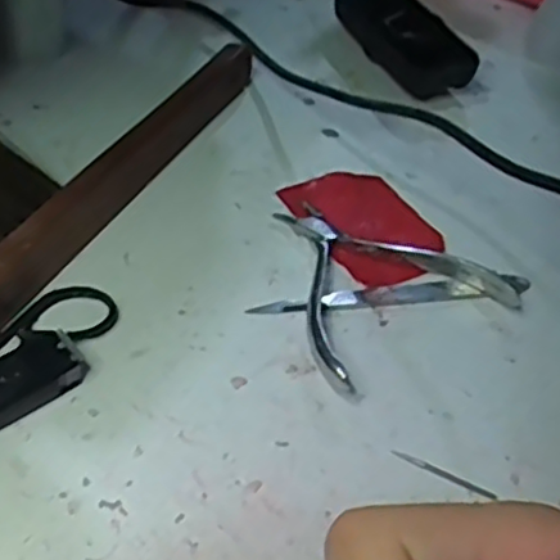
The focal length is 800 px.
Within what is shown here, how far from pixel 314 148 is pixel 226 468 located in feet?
0.716

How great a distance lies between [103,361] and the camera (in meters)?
0.331

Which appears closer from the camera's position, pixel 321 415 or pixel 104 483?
pixel 104 483

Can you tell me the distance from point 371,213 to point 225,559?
7.84 inches

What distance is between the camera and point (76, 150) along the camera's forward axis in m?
0.424

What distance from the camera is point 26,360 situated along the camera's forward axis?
1.011 feet

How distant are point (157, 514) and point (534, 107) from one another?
37.5cm

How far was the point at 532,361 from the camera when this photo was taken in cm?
36.6

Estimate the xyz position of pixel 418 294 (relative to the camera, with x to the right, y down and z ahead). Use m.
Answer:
(0.065, 0.007, 0.382)

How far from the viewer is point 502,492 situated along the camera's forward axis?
31.5 cm

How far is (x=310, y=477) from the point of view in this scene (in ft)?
1.010

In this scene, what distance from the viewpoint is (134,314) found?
0.351 m

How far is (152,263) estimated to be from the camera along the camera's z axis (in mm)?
377

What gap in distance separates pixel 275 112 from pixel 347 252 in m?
0.127

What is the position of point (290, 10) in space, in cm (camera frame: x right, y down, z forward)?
(0.8, -19.3, 57.5)

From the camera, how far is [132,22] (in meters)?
0.538

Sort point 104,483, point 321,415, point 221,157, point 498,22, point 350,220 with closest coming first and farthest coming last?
point 104,483
point 321,415
point 350,220
point 221,157
point 498,22

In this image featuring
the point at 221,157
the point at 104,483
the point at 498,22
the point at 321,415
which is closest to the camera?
the point at 104,483

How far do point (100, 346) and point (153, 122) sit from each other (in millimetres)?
142

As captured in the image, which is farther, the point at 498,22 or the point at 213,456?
the point at 498,22

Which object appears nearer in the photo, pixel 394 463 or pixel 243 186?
pixel 394 463

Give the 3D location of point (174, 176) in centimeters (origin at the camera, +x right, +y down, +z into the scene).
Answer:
(-5.7, -5.6, 43.0)

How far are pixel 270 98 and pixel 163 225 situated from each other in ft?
0.443
